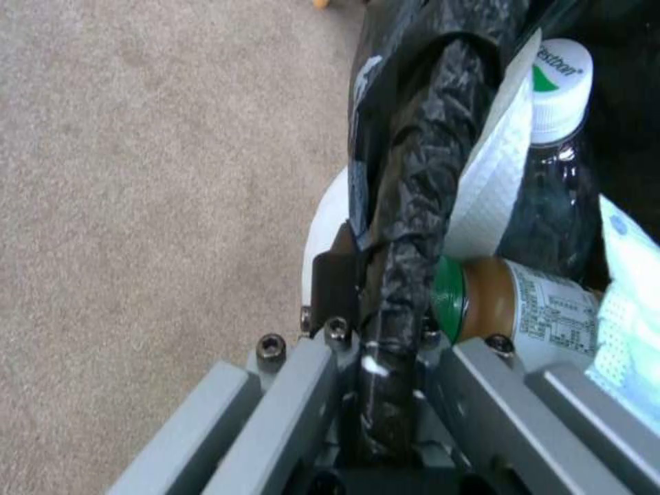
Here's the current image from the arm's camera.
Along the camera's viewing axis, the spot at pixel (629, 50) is 13.6 cm out.
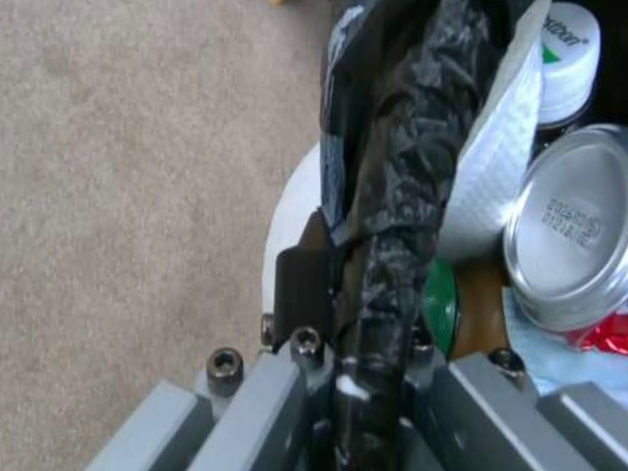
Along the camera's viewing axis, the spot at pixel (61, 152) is 51.7 cm out.
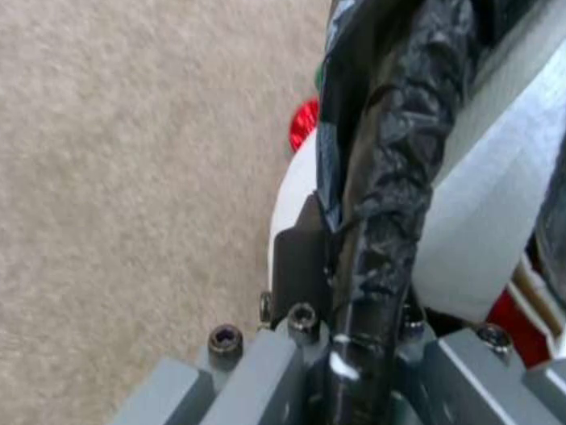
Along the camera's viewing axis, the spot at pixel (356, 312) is 8.1 cm out.
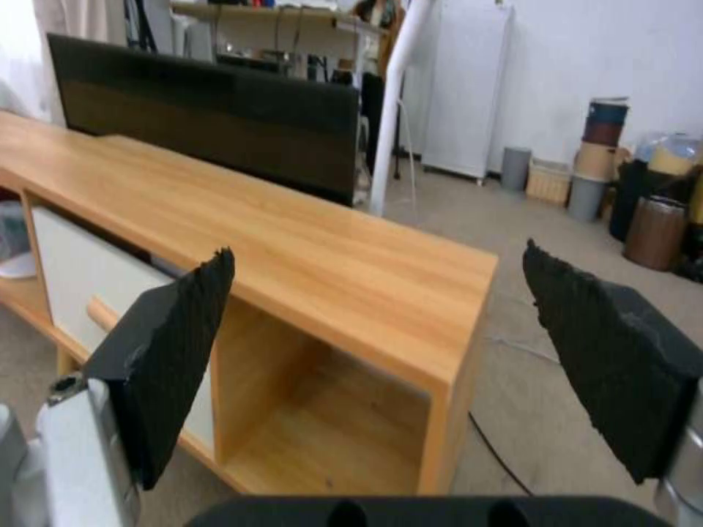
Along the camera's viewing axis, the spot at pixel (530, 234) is 215.6 cm out.
